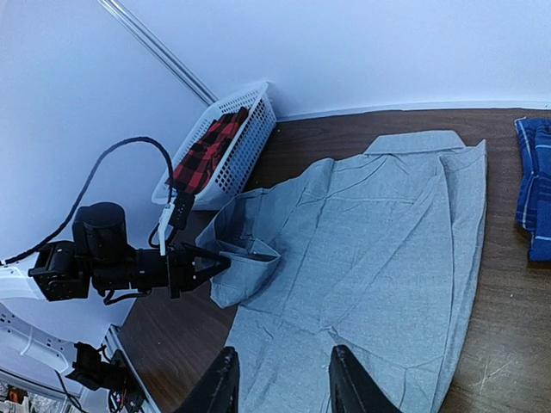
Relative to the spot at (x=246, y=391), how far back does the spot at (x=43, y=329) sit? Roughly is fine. Roughly 0.20 m.
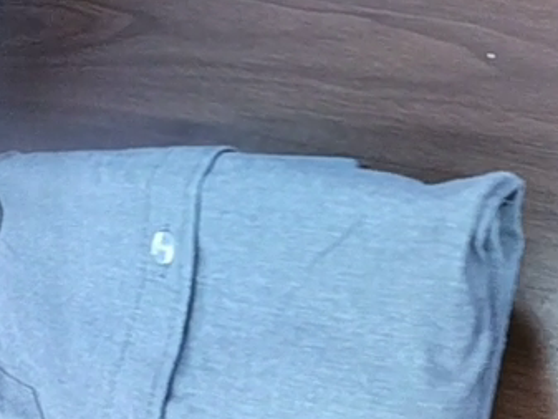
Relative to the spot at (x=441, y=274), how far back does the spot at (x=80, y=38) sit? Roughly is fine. Roughly 0.17 m.
